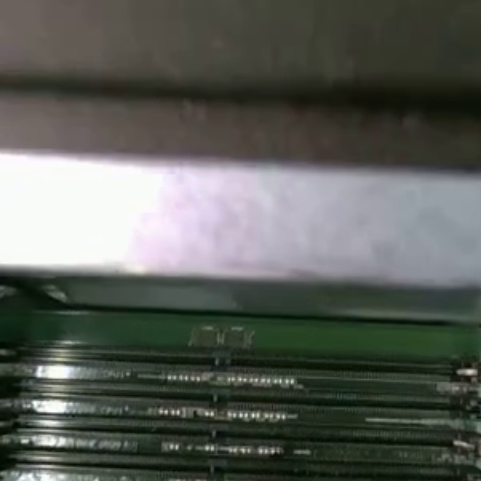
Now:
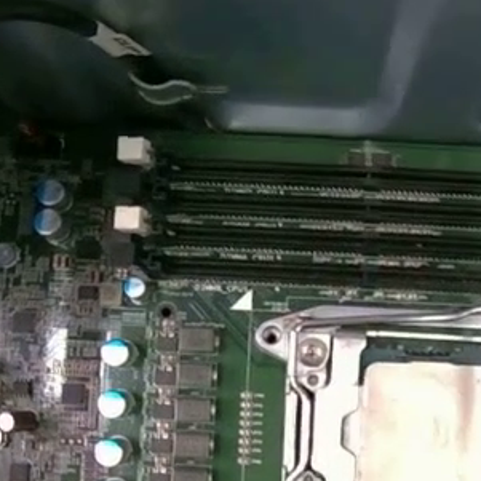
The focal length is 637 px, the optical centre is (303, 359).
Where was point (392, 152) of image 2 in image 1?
[246, 329]
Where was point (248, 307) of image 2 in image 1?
out of view
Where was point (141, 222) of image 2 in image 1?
out of view
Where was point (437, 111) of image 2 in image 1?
[281, 303]
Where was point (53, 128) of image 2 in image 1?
out of view
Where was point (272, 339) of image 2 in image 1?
out of view
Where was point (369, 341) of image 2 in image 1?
out of view
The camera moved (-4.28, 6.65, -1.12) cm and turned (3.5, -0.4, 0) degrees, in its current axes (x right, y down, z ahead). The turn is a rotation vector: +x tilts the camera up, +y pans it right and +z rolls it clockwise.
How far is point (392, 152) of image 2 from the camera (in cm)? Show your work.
Same point in image 1: (246, 329)
Lens distortion: small
With the camera's turn undone = (246, 329) rotated by (-3.5, 0.4, 0) degrees = (251, 368)
Parallax in y = 368 − 152 = 216 px
Pixels from centre = 368 − 359 = 9 px
Depth = (focal length × move down − pixels from centre × move ahead) ÷ parallax = (637 × 6.65 − 9 × (-1.12)) ÷ 216 = (4236.05 − (-10.08)) ÷ 216 = 4246.13 ÷ 216 = 19.7 cm
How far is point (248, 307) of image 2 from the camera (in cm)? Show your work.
Same point in image 1: out of view, so can't triangulate
Depth ≈ 19.2 cm
